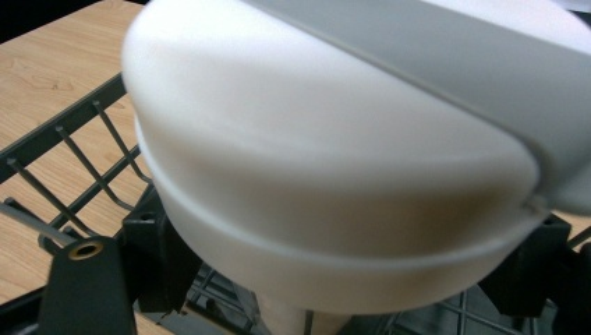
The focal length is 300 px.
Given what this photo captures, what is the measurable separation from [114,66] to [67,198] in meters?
0.19

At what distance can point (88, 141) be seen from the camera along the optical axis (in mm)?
262

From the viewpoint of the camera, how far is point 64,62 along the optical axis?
1.137 feet

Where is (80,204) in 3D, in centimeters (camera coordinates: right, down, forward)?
(-10.5, 1.8, 14.7)

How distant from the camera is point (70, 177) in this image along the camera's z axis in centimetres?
23.5

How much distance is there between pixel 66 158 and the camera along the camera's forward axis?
0.25m

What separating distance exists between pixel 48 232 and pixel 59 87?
0.30 meters

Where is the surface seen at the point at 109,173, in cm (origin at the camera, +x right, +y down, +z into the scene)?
(-9.7, 0.3, 15.8)

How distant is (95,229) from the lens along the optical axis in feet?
0.67

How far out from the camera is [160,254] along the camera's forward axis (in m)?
0.07

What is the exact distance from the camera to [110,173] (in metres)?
0.16

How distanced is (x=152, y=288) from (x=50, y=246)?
0.10m

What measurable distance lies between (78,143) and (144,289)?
25.0 centimetres

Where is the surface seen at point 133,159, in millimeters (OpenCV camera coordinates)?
(-89, -5, 166)

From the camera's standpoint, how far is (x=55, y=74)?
330mm

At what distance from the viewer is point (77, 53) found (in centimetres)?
35.9
